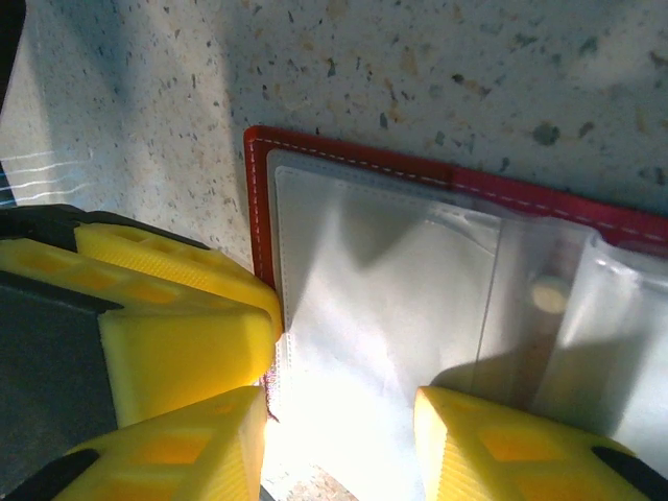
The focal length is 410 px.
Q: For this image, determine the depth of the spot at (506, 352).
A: 7.6 cm
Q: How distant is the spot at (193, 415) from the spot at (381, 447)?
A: 6.2 cm
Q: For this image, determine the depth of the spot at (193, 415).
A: 7.5 cm
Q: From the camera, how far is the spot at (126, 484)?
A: 5.7 cm
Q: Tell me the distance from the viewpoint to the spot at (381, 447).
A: 11.6 cm
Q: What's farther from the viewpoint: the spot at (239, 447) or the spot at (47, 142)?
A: The spot at (47, 142)
